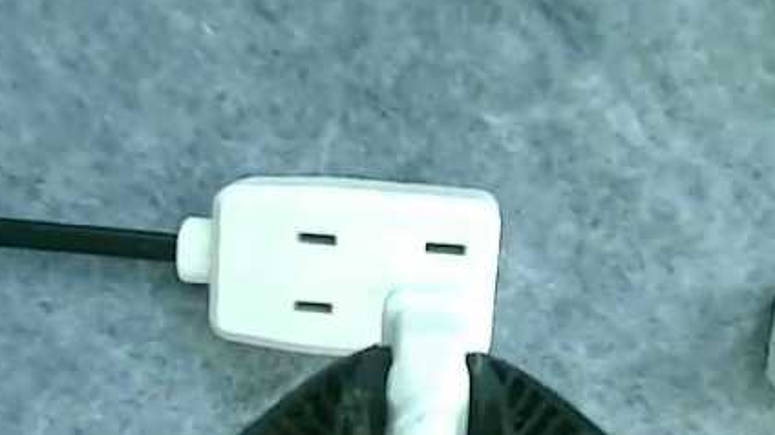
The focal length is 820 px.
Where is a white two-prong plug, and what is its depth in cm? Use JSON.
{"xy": [428, 410], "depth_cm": 11.6}
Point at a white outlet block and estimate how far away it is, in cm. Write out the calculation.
Pixel: (351, 265)
Edge pixels: (176, 266), (498, 266)
Span in pixels = 498 - 176 = 322 px
True span: about 5.7 cm
Distance = focal length * true span / span in pixels = 820 * 5.7 / 322 = 14.5 cm
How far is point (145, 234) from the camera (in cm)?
15.4
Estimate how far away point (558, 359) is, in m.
0.169
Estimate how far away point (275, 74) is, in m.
0.155
